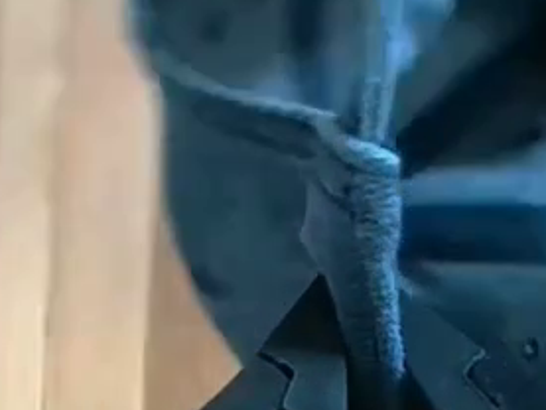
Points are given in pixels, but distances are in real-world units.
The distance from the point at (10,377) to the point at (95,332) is 5.2 cm.
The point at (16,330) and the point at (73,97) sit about 10.9 cm from each other.
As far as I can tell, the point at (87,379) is 28.2 cm from the camera.
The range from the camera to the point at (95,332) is 28.1 cm.
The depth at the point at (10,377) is 29.8 cm.
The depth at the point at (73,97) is 28.5 cm.
